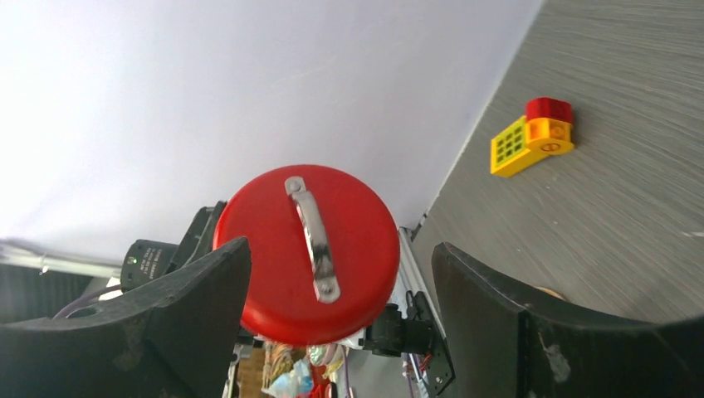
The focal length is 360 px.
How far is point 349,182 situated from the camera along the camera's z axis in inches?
8.62

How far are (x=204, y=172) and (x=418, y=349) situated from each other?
0.580 metres

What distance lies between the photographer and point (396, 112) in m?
0.772

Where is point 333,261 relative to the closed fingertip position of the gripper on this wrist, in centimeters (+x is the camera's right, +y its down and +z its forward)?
(-0.4, 1.2, 3.5)

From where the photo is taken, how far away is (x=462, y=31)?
69.5 centimetres

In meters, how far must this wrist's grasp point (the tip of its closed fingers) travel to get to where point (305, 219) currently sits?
0.046

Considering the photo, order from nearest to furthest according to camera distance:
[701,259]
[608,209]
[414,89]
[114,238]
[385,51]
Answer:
[701,259] → [608,209] → [385,51] → [414,89] → [114,238]

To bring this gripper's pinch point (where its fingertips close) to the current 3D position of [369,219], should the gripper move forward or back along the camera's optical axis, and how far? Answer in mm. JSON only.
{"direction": "forward", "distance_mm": 56}

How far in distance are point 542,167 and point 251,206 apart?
0.485m

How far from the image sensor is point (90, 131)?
28.23 inches

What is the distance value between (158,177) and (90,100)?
19.3 centimetres

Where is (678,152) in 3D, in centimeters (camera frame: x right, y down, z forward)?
(34.4, -5.2, 36.9)

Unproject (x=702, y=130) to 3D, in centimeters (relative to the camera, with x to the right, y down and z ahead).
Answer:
(35.3, -7.2, 35.4)

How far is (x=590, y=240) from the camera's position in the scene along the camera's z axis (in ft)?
1.435

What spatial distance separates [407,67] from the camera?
0.721 m

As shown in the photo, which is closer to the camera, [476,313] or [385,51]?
[476,313]

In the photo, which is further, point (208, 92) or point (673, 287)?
point (208, 92)

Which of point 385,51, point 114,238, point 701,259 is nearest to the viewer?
point 701,259

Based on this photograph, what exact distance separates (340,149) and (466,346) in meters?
0.718

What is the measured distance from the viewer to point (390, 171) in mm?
851

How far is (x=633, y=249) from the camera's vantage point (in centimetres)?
38.8

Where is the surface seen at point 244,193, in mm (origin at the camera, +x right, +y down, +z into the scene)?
(-60, -6, 211)

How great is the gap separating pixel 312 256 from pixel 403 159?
68.3 cm

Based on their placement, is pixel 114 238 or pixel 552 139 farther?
pixel 114 238

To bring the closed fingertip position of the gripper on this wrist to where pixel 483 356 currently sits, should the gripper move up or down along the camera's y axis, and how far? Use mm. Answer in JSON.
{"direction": "down", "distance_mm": 22}

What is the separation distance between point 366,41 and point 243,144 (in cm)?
32.9

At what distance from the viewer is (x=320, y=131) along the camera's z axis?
775 millimetres
